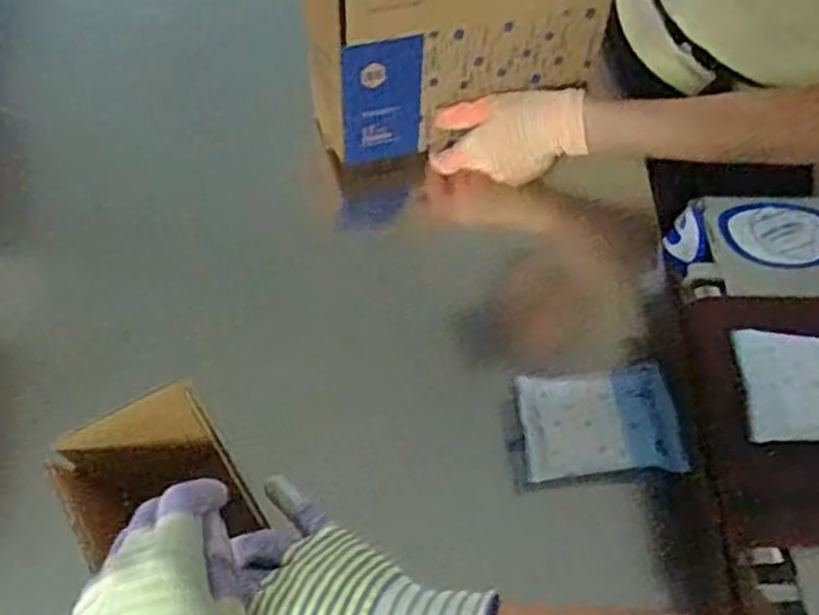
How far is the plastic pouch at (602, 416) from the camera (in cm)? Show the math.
Edge pixels: (520, 433), (678, 416)
Physical size ≈ 13.1 cm
Size in the image = √((678 − 520)² + (433 − 416)²) = 159 px
Focal length ≈ 800 px
Depth = focal length × physical size / size in the image = 800 × 13.1 / 159 = 65.9 cm
